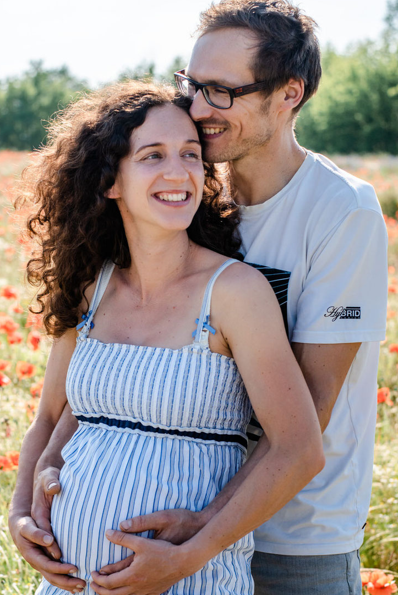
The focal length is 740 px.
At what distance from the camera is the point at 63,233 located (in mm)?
2513

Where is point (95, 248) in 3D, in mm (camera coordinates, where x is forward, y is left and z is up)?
(2489, 347, 163)

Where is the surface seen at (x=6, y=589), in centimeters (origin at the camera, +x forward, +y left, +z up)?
(284, 76, -115)

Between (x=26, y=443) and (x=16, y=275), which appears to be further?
(x=16, y=275)

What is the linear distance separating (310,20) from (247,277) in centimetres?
109

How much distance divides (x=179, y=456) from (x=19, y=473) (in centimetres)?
74

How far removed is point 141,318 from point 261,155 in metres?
0.70

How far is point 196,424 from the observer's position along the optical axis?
80.4 inches

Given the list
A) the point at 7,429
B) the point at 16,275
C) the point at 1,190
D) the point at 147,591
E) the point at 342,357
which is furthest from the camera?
the point at 1,190

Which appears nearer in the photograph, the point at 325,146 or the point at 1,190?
the point at 1,190

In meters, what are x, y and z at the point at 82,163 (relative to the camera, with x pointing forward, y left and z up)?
(2.39, 0.37, 0.43)

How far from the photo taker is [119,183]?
7.70ft

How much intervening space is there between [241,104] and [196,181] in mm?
410

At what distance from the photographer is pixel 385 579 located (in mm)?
2449

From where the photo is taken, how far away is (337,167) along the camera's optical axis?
8.37 ft

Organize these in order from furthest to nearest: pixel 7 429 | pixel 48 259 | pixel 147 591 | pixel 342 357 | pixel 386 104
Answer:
pixel 386 104 > pixel 7 429 > pixel 48 259 > pixel 342 357 > pixel 147 591

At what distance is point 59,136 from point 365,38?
6762 cm

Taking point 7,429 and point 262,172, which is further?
point 7,429

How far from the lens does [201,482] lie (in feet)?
6.55

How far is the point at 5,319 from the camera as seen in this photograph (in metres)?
4.84

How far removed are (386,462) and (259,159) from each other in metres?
2.29

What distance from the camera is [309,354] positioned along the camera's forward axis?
2184 mm

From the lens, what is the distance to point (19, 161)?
57.7 ft
